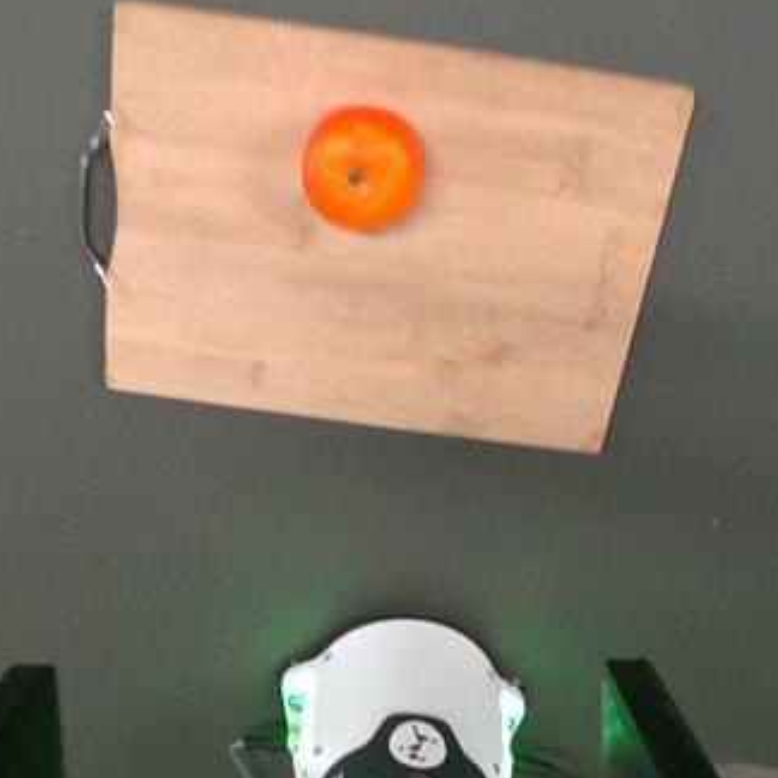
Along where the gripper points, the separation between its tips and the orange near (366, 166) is thirty-four centimetres.
